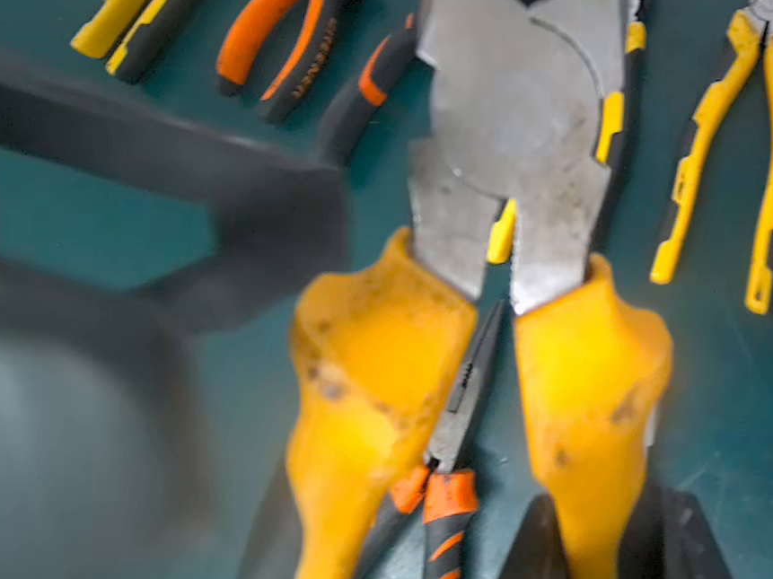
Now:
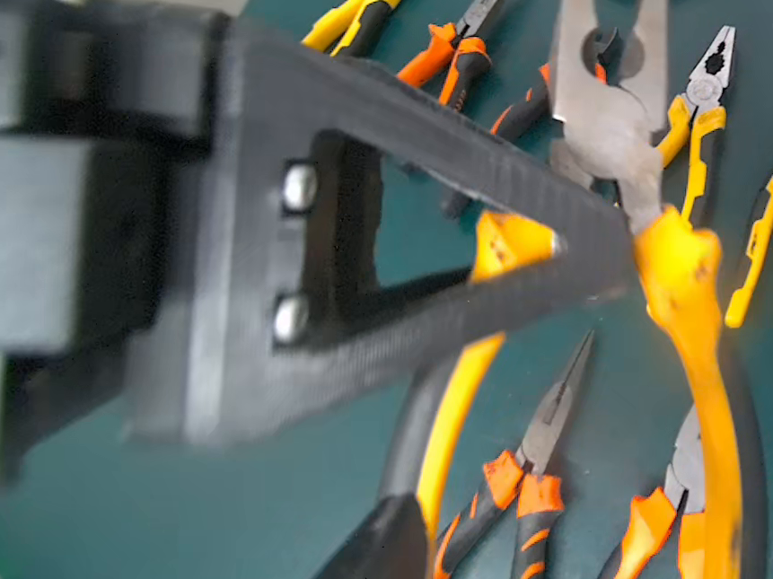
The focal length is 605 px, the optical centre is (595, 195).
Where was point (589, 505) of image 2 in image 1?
[509, 496]
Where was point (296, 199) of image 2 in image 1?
moved
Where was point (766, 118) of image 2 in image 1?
[690, 32]
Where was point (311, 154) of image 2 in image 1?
moved
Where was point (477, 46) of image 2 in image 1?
out of view
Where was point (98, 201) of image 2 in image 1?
moved
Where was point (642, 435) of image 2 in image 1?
hidden
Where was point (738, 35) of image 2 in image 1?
out of view
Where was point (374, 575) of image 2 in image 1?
on the gripper
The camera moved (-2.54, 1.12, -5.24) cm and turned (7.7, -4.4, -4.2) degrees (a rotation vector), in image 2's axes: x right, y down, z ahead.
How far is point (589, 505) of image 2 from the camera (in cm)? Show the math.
In image 1: (509, 496)
Lens distortion: small, but non-square pixels can throw off triangulation
Depth ≈ 29.3 cm
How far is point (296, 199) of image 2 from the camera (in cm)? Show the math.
In image 1: it moved, so can't triangulate
Depth ≈ 10.5 cm
